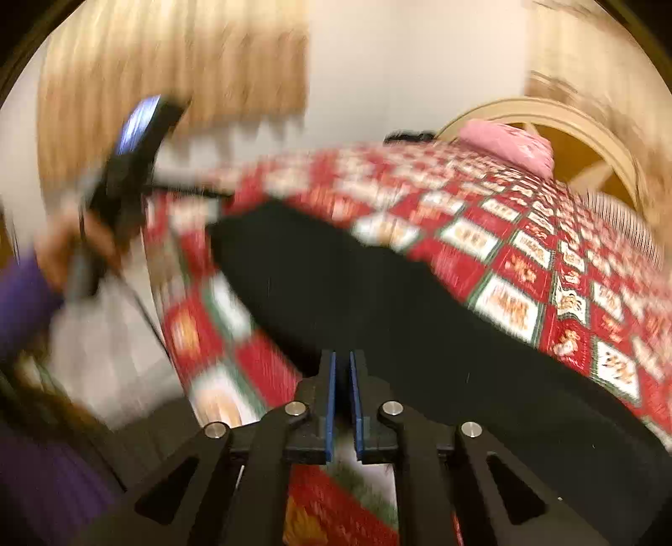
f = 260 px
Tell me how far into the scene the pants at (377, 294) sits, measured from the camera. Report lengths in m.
0.218 metres
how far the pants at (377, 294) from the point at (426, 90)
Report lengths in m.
2.169 metres
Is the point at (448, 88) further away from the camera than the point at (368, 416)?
Yes
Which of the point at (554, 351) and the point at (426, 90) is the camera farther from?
The point at (426, 90)
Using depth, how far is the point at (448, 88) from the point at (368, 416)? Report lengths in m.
2.224 metres
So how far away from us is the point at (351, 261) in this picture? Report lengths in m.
0.253 metres
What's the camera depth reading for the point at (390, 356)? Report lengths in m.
0.177 metres
